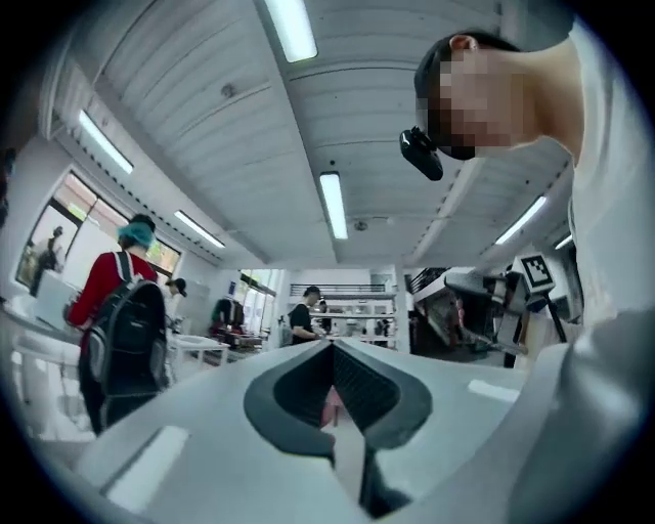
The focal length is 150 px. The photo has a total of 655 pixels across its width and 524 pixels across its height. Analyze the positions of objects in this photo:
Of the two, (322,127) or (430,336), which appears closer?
(322,127)

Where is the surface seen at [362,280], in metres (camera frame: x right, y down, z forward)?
(1.633, 0.805, 7.377)

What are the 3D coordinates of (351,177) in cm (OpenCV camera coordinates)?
(28.2, -109.5, 178.7)

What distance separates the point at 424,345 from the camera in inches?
180.21

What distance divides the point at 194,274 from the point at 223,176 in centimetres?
304.7

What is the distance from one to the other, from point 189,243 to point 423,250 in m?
5.632

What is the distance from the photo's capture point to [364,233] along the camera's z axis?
9.400 feet

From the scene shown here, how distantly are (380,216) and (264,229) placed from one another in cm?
217.4

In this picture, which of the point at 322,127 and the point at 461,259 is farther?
the point at 461,259

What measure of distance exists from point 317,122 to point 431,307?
7029mm

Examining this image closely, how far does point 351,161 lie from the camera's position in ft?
5.187

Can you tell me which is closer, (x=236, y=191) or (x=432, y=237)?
(x=236, y=191)

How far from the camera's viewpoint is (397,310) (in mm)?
2939

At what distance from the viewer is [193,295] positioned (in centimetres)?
311.9

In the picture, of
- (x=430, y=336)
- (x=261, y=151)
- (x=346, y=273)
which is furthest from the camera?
(x=346, y=273)

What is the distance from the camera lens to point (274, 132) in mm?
1276

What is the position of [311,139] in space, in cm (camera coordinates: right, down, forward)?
(-18.4, -131.9, 136.9)

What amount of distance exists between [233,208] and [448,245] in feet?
14.245

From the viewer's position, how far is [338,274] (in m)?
7.516

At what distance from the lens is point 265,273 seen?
6056mm

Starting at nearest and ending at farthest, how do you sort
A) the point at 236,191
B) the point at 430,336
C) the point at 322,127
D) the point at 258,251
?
the point at 322,127, the point at 236,191, the point at 258,251, the point at 430,336

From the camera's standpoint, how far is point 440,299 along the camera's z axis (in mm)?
5152

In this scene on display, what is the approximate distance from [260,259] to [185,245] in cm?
211.3
